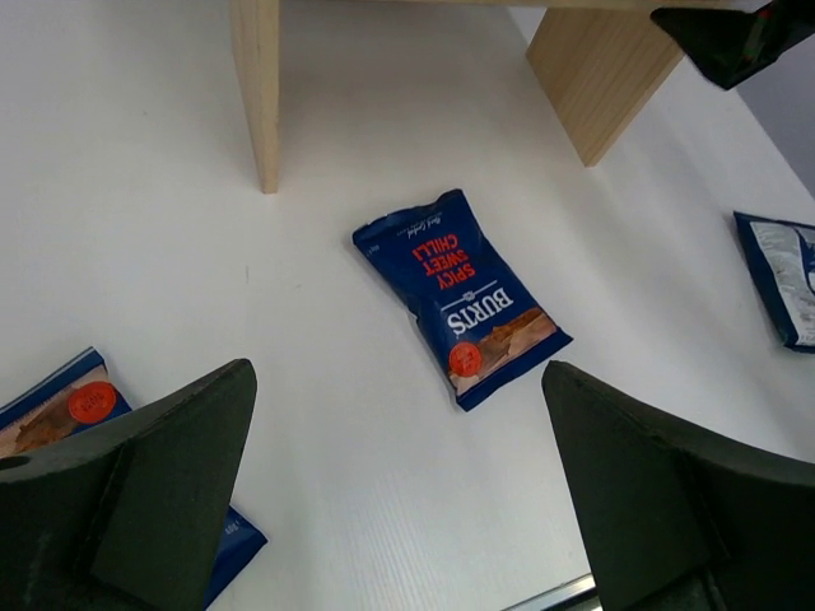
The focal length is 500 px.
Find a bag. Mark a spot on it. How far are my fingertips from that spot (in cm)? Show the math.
Where the fingertips would meet: at (403, 374), depth ≈ 14.9 cm
Bag: at (485, 330), depth ≈ 44.2 cm
Forward = object depth − fingertip depth = 44.2 − 14.9 = 29.3 cm
Right of the fingertips ≈ 7.0 cm
Down from the fingertips ≈ -0.1 cm
Total distance = √(forward² + right² + down²) = √(29.3² + 7.0² + (-0.1)²) = 30.1 cm
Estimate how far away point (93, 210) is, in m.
0.434
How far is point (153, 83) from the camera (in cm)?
50.9
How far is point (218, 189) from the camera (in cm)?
47.3
